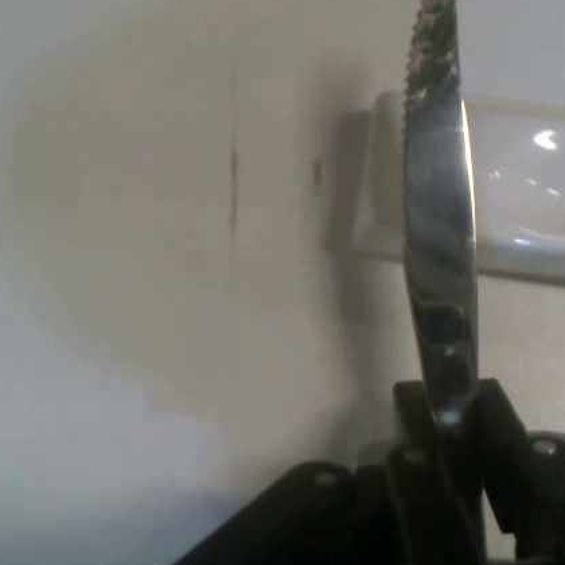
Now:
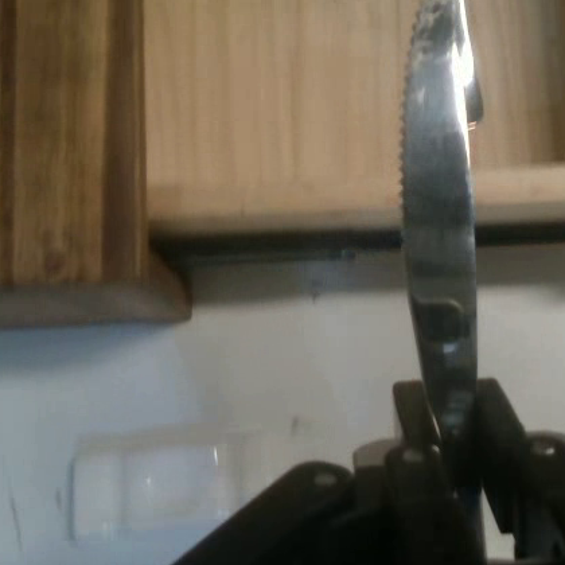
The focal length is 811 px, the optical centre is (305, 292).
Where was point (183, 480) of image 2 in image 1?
[564, 176]
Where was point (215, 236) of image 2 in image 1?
out of view
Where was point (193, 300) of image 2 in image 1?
out of view
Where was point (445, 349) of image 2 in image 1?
moved
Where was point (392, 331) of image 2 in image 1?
out of view
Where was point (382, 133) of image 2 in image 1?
out of view
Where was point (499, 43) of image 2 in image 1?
out of view
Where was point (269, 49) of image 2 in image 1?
out of view
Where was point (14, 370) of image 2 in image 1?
out of view
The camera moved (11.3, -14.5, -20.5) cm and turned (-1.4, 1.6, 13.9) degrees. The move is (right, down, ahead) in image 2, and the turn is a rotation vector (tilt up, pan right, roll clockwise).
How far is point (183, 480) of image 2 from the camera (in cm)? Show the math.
Match in image 1: (564, 176)
Lens distortion: small
Without the rotation = (564, 176) rotated by (1.4, -1.6, -13.9) degrees = (503, 101)
Parallax in y = 101 - 480 = -379 px
Pixels from centre = 101 - 292 = -191 px
Depth = (focal length × move down - pixels from centre × move ahead) / parallax = (811 × (-14.5) - (-191) × (-20.5)) / (-379) = (-11759.5 - 3915.5) / (-379) = -15675 / (-379) = 41.4 cm
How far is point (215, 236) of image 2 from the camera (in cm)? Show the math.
Match in image 1: out of view, so can't triangulate
Estimated depth ≈ 37.1 cm
